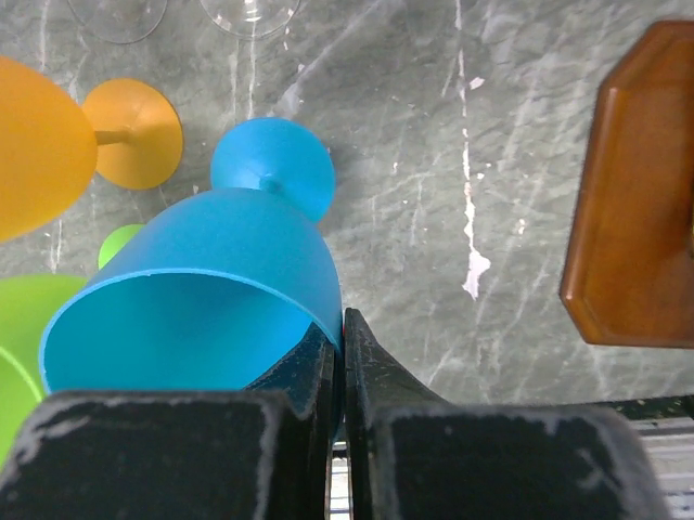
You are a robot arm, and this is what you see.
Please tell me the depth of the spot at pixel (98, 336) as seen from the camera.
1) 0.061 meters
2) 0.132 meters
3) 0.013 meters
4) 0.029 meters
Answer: 2)
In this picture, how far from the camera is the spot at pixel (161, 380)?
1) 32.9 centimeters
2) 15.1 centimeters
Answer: 2)
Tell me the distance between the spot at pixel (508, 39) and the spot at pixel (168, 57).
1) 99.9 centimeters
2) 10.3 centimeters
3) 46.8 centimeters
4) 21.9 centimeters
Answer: 4)
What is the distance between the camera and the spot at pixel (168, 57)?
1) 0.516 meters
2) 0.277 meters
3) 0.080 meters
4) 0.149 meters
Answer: 2)
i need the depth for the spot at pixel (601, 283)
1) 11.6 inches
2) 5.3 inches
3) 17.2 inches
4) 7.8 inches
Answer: 1)
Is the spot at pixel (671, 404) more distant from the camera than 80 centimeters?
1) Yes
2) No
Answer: 2)
